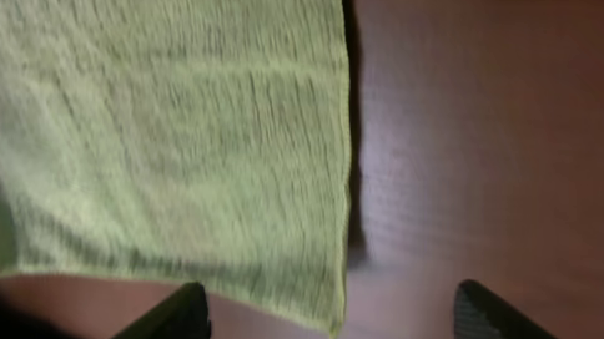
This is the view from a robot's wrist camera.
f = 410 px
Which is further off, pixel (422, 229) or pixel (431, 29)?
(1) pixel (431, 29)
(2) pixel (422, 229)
2
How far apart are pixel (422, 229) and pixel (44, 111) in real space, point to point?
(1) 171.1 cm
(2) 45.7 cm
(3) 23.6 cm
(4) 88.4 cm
3
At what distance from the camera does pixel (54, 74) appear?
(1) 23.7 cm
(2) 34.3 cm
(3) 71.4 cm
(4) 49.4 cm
1
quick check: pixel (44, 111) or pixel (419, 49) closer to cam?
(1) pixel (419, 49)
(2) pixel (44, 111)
1
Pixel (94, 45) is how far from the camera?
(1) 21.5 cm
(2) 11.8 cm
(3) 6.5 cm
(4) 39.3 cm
1
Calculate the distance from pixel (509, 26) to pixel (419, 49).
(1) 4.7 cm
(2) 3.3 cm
2
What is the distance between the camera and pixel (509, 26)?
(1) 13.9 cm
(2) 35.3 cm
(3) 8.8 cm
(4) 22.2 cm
1
